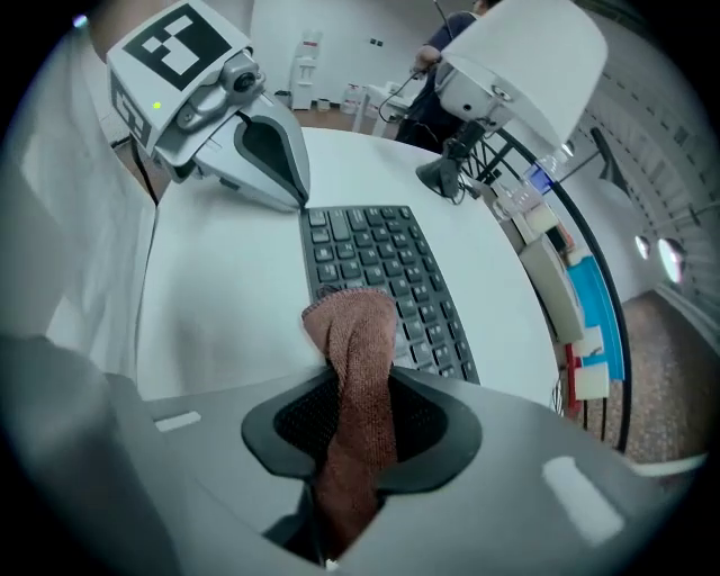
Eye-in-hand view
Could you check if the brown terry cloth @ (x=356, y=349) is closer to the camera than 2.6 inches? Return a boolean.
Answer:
false
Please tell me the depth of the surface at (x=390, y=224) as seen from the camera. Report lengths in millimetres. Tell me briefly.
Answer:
The surface at (x=390, y=224) is at a depth of 169 millimetres.
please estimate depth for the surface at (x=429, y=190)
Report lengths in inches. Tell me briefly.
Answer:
The distance between the lens and the surface at (x=429, y=190) is 10.6 inches.
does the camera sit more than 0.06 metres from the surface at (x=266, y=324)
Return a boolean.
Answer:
true
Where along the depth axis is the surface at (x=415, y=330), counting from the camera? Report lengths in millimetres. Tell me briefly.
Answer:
Looking through the camera, the surface at (x=415, y=330) is about 132 millimetres away.
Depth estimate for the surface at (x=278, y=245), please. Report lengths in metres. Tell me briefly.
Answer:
Relative to the camera, the surface at (x=278, y=245) sits at a depth of 0.149 metres.
